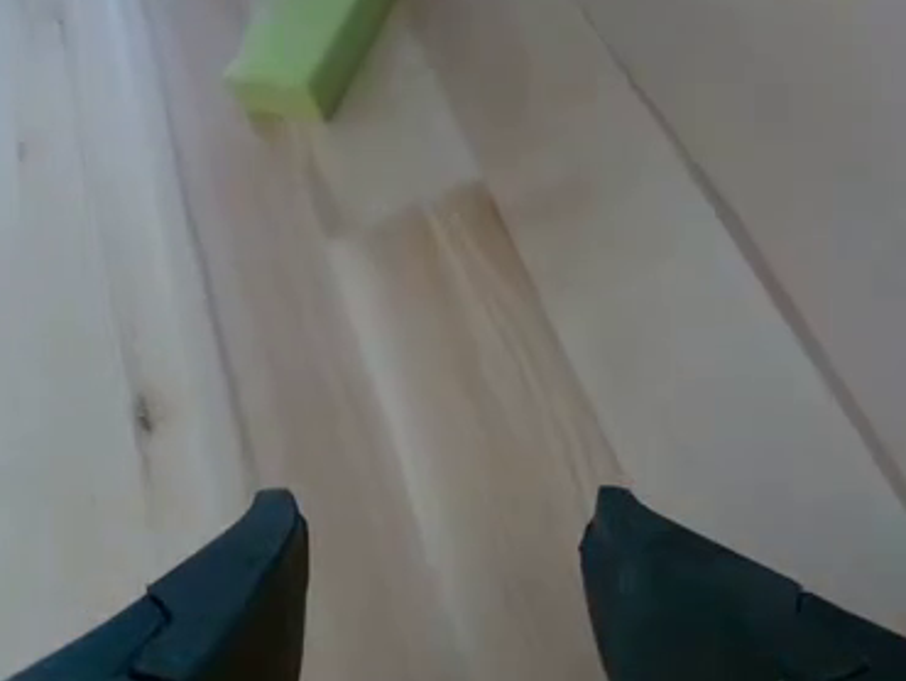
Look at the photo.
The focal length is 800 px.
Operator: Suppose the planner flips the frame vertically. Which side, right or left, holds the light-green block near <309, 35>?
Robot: left
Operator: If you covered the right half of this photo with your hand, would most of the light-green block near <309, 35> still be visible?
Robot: yes
